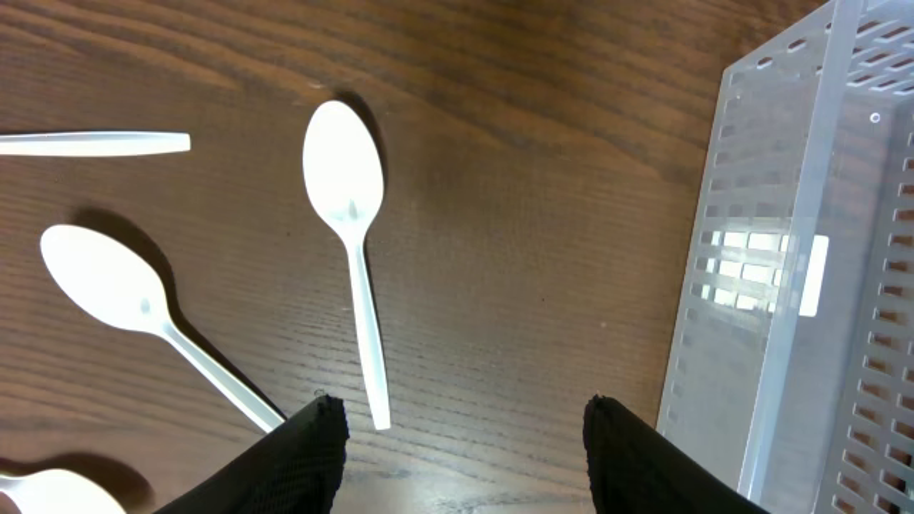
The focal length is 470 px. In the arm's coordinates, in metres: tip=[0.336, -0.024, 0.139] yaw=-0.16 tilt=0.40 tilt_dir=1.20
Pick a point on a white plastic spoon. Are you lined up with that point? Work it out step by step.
White plastic spoon: pixel (54, 491)
Where the gripper would land: (434, 304)
Error right in the picture ~ -0.193 m
Error up in the picture ~ -0.097 m
Picture right, in the arm's axes = (cos(yaw), sin(yaw)) = (cos(-0.16), sin(-0.16)) = (0.987, -0.159)
Picture up, in the arm's axes = (-sin(yaw), cos(yaw)) = (0.159, 0.987)
Move = error right * picture right + error up * picture up = -0.193 * (0.987, -0.159) + (-0.097) * (0.159, 0.987) = (-0.206, -0.065) m
Target = tip + move = (0.336, -0.024) + (-0.206, -0.065) = (0.130, -0.089) m
Distance to move = sqrt((-0.206)**2 + (-0.065)**2) = 0.216 m
Lined up (within 0.02 m)? 0.216 >= 0.02, so no
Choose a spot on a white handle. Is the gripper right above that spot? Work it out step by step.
White handle: pixel (119, 143)
Where the gripper would land: (434, 304)
Error right in the picture ~ -0.155 m
Error up in the picture ~ 0.079 m
Picture right, in the arm's axes = (cos(yaw), sin(yaw)) = (cos(-0.16), sin(-0.16)) = (0.987, -0.159)
Picture up, in the arm's axes = (-sin(yaw), cos(yaw)) = (0.159, 0.987)
Move = error right * picture right + error up * picture up = -0.155 * (0.987, -0.159) + 0.079 * (0.159, 0.987) = (-0.140, 0.103) m
Target = tip + move = (0.336, -0.024) + (-0.140, 0.103) = (0.196, 0.079) m
Distance to move = sqrt((-0.140)**2 + 0.103**2) = 0.174 m
Lined up (within 0.02 m)? 0.174 >= 0.02, so no
